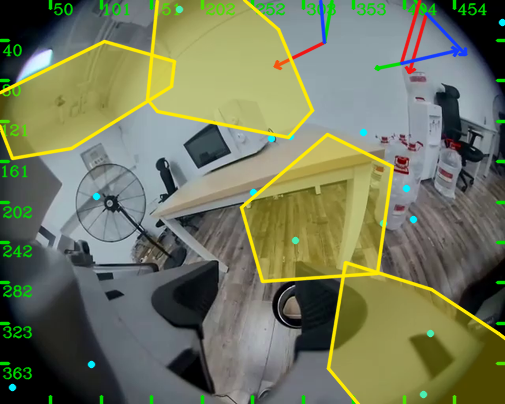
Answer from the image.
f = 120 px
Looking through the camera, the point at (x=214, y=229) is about 66.6in away.
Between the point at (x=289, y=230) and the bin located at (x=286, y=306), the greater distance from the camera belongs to the point at (x=289, y=230).
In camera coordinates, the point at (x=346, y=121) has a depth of 36.4in.
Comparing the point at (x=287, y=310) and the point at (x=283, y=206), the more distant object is the point at (x=283, y=206).
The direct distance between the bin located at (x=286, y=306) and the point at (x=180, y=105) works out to 88.2in.
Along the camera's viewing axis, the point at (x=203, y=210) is 18.3in out.
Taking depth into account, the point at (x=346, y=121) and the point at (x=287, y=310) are 66.4in apart.
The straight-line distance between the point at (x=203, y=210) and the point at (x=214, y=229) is 52.3in.
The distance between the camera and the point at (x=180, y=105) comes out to 45.1in.
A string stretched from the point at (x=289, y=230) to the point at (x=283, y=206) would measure 15.4in.
